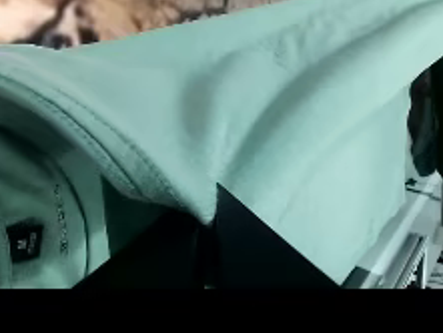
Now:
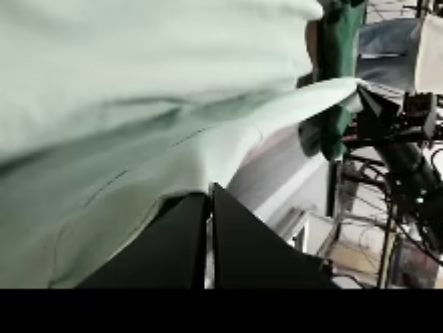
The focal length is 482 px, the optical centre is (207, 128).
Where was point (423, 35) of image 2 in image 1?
out of view
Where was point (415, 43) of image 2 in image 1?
out of view
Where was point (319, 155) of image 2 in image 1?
[435, 174]
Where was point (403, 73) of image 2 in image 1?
out of view
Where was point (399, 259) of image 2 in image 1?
out of view
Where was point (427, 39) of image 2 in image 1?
out of view
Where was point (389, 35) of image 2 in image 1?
out of view
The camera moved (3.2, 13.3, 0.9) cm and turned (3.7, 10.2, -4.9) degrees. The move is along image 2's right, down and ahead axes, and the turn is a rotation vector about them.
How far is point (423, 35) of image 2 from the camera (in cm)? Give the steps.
Match in image 1: out of view, so can't triangulate
Depth: about 217.6 cm
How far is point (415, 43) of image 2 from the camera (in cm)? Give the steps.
Match in image 1: out of view, so can't triangulate
Depth: about 220.5 cm
